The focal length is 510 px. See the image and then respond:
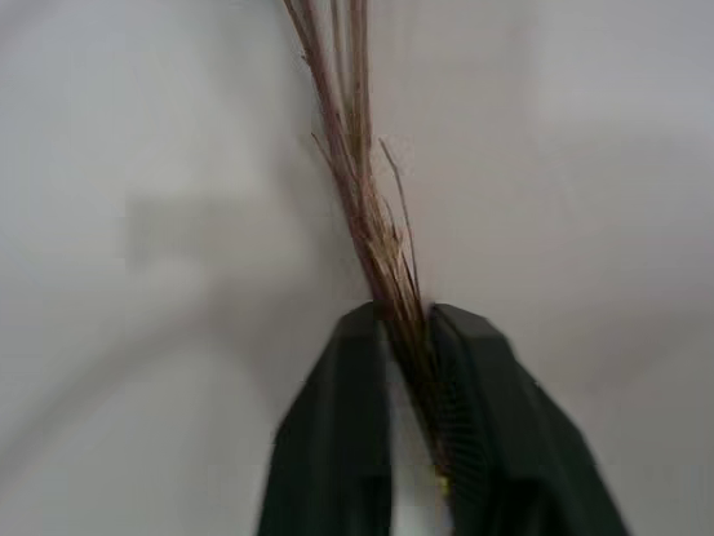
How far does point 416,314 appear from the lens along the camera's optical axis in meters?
0.098

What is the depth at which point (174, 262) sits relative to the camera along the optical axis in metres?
0.105

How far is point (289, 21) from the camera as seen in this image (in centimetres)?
10.2

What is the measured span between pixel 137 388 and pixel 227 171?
0.048 meters

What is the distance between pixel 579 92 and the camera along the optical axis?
101 millimetres

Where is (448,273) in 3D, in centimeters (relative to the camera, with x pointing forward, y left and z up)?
(10.0, -1.8, -0.1)

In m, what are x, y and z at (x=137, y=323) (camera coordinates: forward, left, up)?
(0.105, 0.045, -0.011)

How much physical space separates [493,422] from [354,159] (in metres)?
0.057

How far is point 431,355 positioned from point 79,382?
72 mm

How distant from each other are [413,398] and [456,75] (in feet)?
0.212

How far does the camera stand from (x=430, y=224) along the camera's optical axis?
0.100m

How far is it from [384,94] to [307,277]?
0.039 metres

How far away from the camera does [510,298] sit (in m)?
0.100

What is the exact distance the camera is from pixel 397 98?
101 millimetres

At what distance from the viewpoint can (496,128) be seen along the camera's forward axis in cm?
10.1

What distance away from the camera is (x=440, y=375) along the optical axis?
85 mm

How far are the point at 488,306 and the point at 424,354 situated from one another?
1.6 cm

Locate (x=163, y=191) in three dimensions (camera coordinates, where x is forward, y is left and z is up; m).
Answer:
(0.105, 0.039, 0.016)
